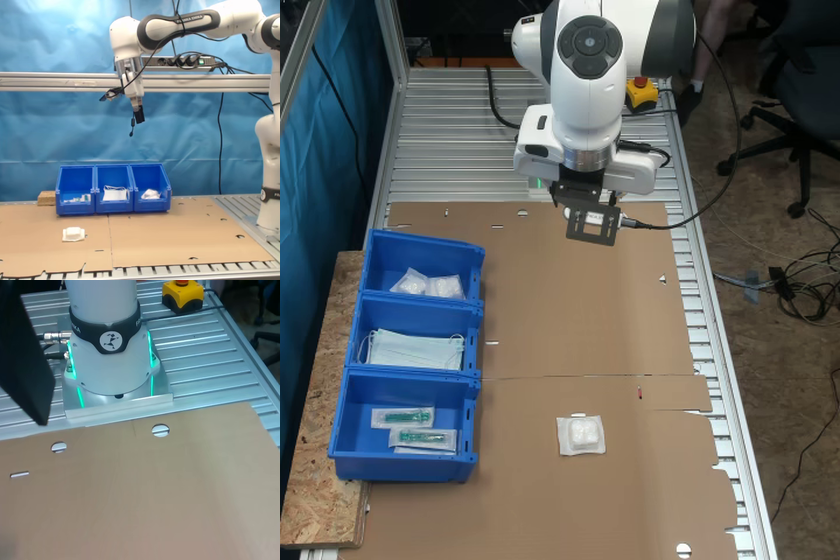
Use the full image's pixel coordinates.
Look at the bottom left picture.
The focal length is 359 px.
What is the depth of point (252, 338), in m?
2.292
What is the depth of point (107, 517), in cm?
51.2
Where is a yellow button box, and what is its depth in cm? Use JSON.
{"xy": [182, 291], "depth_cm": 87.4}
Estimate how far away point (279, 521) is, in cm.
51.2
